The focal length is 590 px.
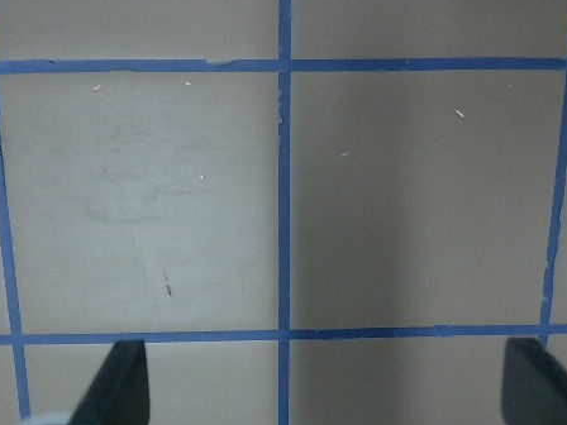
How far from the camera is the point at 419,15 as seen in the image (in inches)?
18.77

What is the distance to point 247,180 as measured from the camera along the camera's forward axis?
1.652 feet

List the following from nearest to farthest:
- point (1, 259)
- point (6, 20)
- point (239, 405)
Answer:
point (6, 20) < point (1, 259) < point (239, 405)

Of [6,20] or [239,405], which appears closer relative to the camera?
[6,20]

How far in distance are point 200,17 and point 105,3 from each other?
0.247ft

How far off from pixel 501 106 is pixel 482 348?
0.22 metres

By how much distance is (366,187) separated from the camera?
0.51 meters

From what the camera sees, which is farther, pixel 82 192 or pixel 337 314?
pixel 337 314

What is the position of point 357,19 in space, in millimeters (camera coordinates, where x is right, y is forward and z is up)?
(60, 476, 156)

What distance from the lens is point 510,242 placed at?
20.66 inches

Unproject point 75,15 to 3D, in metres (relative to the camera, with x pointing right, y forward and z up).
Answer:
(-0.165, 0.468, 0.157)

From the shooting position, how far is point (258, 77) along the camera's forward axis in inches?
19.05

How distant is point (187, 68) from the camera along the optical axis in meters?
0.48

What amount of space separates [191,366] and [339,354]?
5.34 inches

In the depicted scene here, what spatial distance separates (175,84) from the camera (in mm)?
483

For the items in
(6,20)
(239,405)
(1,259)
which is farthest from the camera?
(239,405)

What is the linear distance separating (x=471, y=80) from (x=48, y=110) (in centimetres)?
35.0

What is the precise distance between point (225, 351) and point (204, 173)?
6.46 inches

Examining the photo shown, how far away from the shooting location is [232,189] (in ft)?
1.66

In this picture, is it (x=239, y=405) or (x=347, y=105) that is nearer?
(x=347, y=105)

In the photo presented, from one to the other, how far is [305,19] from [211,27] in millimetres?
75

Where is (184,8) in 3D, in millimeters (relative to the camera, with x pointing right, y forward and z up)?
(-79, 469, 163)

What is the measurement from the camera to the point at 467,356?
0.55m
